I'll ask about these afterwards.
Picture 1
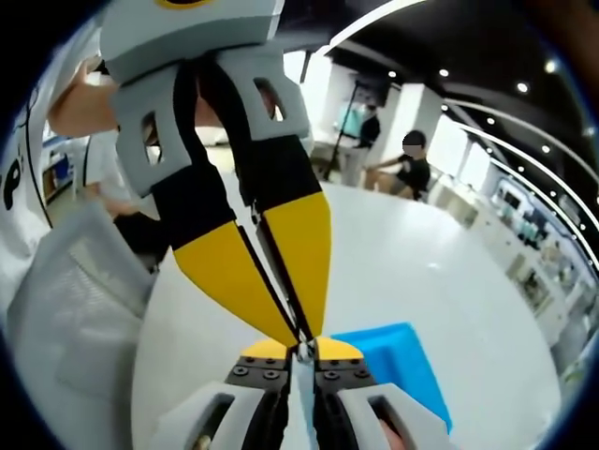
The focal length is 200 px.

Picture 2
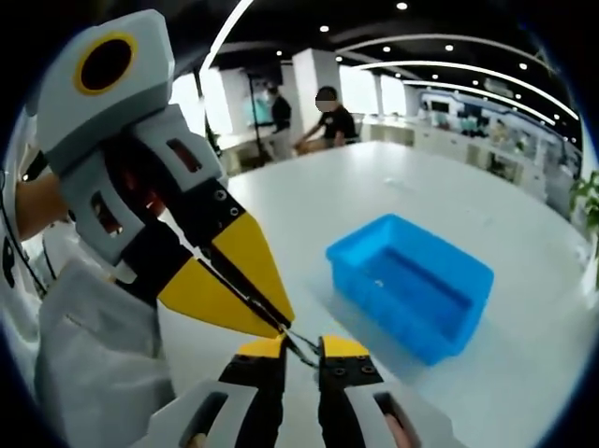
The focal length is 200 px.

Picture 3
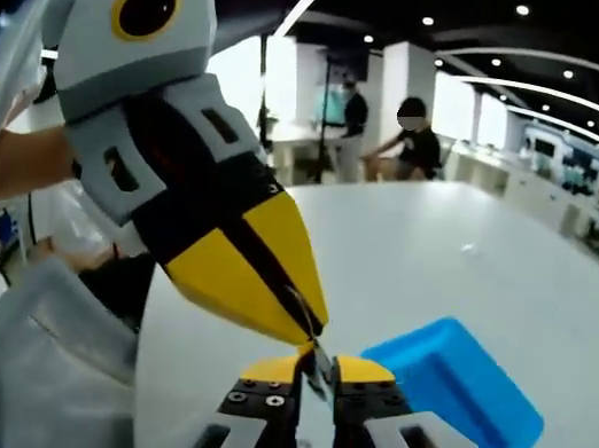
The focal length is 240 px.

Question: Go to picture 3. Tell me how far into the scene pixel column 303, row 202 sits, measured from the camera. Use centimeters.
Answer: ~62.9 cm.

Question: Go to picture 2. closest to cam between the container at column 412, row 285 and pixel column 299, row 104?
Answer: The container at column 412, row 285.

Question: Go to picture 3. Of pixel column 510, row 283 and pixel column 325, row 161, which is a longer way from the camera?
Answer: Pixel column 325, row 161.

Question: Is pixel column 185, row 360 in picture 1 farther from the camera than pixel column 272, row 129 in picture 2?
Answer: No.

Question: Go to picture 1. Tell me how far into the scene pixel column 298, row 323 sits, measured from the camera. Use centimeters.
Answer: ~7.5 cm.

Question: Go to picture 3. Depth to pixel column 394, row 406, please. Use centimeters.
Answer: ~5.7 cm.

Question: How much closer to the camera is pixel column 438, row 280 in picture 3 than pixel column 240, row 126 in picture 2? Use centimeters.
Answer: 294.9 cm.

